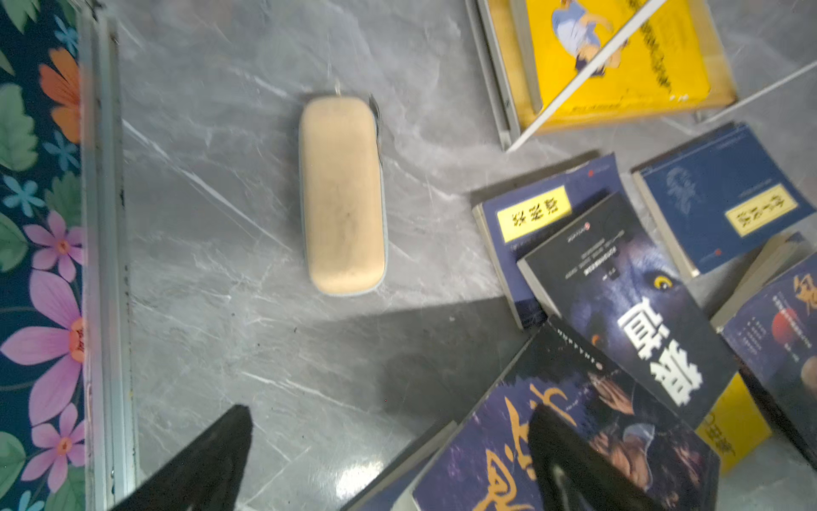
In real life, the one that is shorter in length out of the yellow label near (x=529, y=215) and the beige case near (x=341, y=176) is the yellow label.
The yellow label near (x=529, y=215) reaches the yellow book near (x=653, y=75) after moving, by the camera's directions, 141 mm right, 144 mm up and 8 mm forward.
To place the beige case near (x=341, y=176) at the yellow label, the robot would have to move it horizontally to the right in the image.
